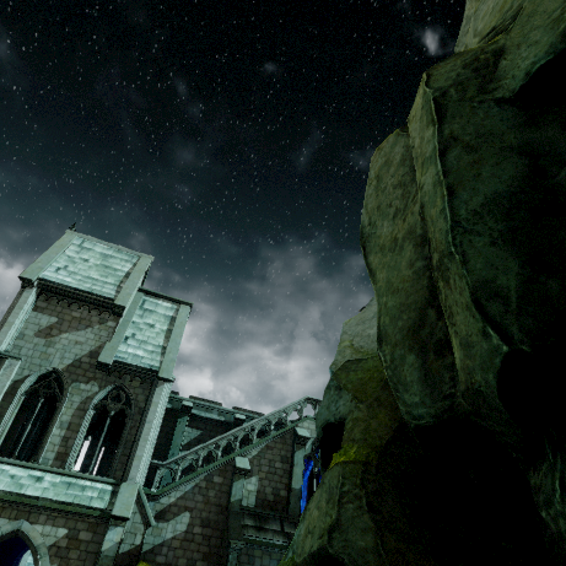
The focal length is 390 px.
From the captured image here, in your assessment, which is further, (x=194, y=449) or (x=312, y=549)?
(x=194, y=449)

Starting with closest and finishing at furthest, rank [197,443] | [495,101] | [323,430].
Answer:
1. [495,101]
2. [323,430]
3. [197,443]

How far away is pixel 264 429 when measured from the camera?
2401 cm

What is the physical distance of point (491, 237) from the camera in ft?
12.5

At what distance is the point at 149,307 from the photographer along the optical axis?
24.3 metres

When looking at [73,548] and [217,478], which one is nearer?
[73,548]

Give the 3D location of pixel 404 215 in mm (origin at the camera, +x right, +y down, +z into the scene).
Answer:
(1847, -1012, 6121)

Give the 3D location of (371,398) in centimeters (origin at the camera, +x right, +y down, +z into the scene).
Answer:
(161, 213, 714)

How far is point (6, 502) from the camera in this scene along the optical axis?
48.7ft

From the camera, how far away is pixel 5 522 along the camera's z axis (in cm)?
1453

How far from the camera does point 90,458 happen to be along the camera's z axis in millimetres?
26030

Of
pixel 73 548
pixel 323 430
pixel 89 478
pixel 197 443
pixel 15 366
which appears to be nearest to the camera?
pixel 323 430

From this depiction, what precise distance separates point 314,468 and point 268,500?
3.23 meters

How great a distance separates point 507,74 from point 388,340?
3.41 m

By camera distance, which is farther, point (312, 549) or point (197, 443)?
point (197, 443)

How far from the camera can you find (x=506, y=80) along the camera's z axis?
466 centimetres

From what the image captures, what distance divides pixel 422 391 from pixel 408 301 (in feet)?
3.94

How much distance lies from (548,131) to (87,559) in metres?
19.5

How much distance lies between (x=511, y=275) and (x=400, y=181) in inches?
134

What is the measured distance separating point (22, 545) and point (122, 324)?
1473cm

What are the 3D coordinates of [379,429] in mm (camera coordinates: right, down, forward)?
(1590, 2418, 6403)

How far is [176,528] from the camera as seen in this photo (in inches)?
694

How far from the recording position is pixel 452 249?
12.9ft
